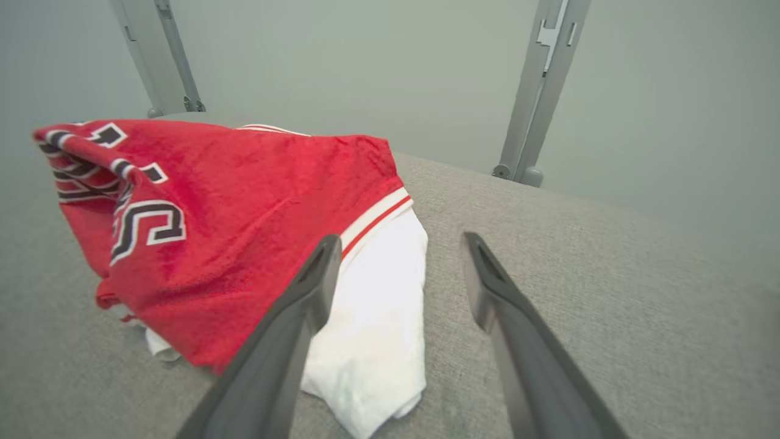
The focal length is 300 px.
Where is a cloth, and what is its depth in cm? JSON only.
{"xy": [202, 205], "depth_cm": 15.9}
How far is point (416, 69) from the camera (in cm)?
62.0
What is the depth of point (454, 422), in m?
0.140
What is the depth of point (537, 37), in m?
0.501
